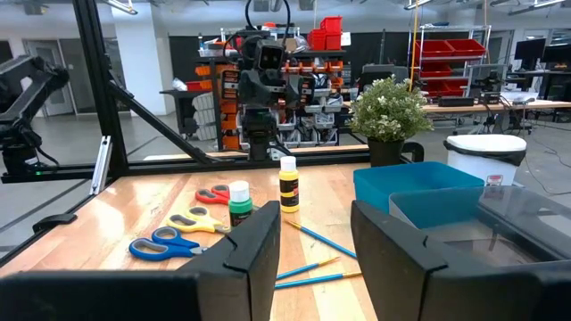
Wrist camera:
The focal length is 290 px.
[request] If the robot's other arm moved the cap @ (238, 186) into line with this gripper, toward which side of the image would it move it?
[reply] right
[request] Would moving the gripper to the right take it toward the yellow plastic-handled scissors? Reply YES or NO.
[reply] NO
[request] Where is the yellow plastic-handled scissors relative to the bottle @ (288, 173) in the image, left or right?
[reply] left
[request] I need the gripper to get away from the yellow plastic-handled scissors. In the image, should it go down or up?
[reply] up
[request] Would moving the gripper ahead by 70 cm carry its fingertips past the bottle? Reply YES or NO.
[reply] YES
